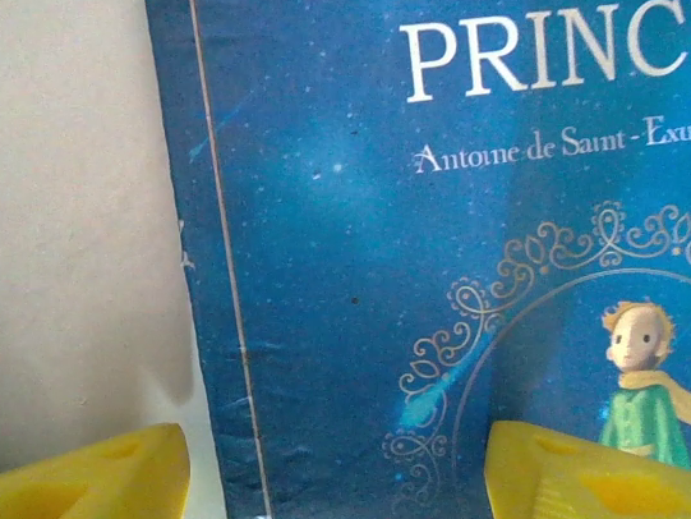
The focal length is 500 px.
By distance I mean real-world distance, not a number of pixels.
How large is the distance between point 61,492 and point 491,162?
0.284 ft

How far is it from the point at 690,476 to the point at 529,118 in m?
0.061

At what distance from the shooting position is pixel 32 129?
8.7 centimetres

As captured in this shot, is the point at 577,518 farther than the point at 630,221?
No

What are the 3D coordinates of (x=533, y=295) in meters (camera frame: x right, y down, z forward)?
(0.035, 0.007, 0.095)

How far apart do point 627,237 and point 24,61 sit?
4.49 inches

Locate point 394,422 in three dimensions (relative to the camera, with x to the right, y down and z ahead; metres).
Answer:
(0.009, 0.030, 0.094)

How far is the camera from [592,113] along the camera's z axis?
0.303 ft

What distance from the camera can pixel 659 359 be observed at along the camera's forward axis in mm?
100

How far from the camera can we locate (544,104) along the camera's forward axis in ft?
0.299

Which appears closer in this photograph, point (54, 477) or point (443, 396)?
point (54, 477)

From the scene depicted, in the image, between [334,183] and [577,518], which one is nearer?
[577,518]

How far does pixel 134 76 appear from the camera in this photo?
0.291 ft

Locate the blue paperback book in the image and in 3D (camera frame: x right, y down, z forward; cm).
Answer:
(456, 275), at (2.0, 0.3, 9.2)

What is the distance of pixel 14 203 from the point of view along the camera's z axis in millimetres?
88

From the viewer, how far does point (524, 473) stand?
0.078 meters

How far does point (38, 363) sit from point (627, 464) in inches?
3.96

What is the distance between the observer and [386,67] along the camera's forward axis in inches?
3.41
